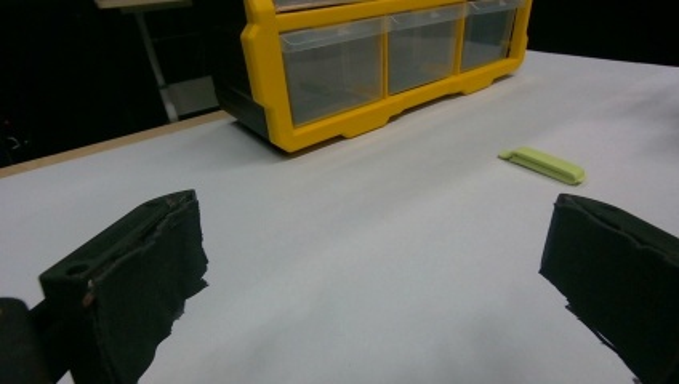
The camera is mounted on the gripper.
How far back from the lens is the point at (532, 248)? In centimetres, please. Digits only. 20.4
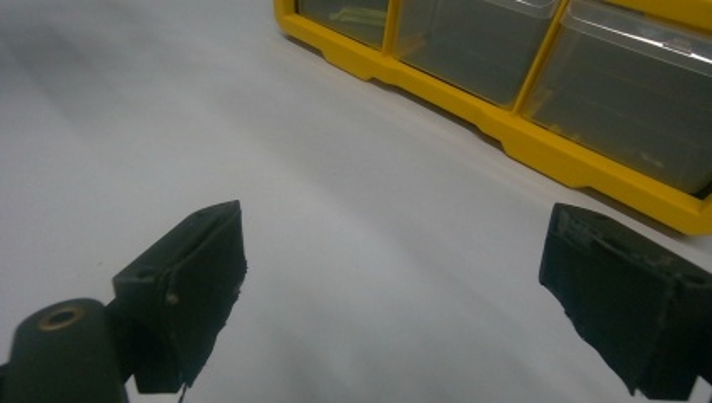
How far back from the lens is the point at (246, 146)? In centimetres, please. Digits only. 25.3
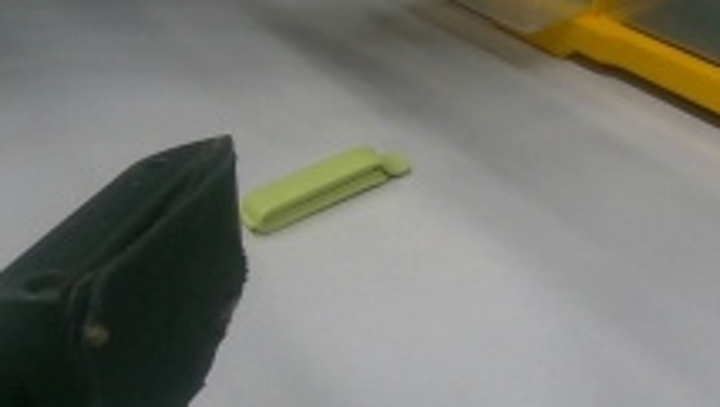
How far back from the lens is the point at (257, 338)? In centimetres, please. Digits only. 22.4
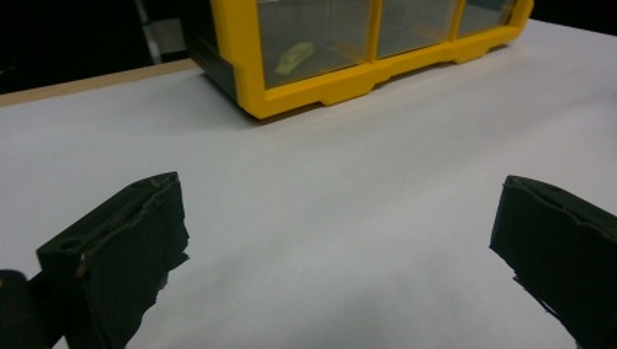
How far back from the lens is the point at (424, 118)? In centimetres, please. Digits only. 26.9
